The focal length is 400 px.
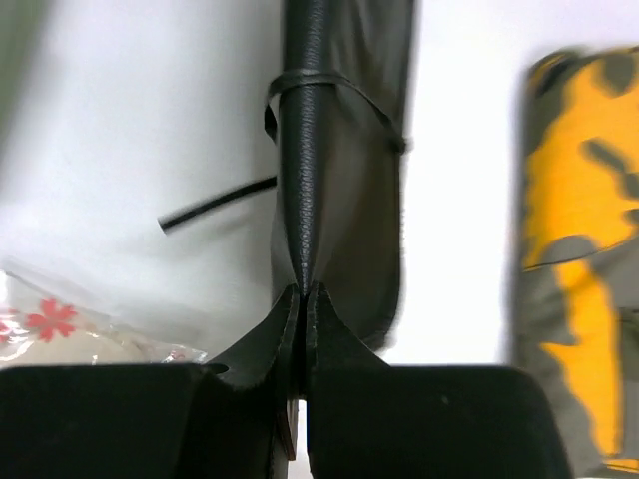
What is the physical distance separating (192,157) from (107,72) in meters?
0.069

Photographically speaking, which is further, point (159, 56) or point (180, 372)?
point (159, 56)

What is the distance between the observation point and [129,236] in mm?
228

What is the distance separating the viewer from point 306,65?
14.7 centimetres

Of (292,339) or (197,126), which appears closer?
(292,339)

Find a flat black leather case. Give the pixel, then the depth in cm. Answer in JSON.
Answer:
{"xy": [319, 150], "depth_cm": 14.6}

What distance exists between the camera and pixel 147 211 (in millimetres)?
231

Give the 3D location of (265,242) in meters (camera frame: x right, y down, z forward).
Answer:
(-0.035, 0.000, 0.247)

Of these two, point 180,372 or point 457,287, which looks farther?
point 457,287

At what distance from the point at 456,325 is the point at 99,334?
0.735 feet

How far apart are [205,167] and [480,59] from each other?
22.1cm

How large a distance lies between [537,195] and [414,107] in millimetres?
104

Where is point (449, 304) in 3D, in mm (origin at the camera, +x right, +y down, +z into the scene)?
(88, 43, 271)

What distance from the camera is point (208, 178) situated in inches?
9.50

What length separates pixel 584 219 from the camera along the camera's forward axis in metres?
0.257

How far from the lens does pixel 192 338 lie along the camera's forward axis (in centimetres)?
23.2

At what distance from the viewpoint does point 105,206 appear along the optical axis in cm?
22.6

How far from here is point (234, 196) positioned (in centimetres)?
24.2
